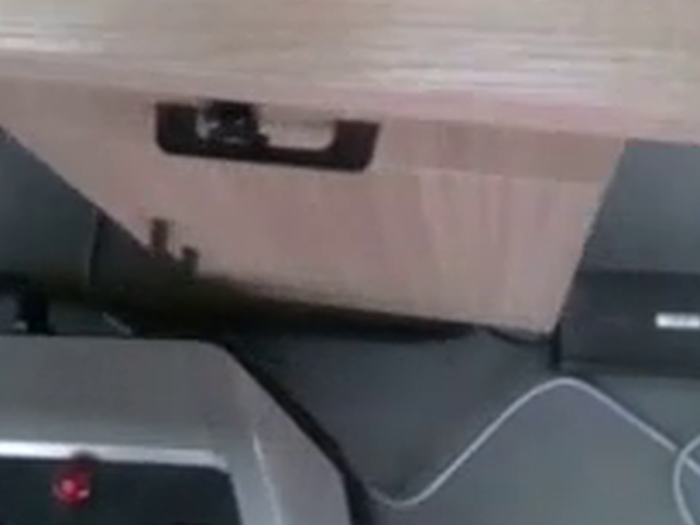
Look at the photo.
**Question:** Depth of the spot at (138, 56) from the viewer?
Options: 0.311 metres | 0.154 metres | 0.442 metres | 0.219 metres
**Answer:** 0.442 metres

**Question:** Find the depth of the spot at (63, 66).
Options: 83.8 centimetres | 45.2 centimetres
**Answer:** 45.2 centimetres

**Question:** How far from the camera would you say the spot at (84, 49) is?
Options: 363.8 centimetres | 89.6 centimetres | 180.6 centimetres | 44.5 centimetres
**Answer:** 44.5 centimetres

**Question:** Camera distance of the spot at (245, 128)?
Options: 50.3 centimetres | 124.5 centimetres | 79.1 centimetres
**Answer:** 50.3 centimetres

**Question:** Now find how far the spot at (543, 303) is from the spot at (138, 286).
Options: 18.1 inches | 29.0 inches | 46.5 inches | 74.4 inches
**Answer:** 18.1 inches

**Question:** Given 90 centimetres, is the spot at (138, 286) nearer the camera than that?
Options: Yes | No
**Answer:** No

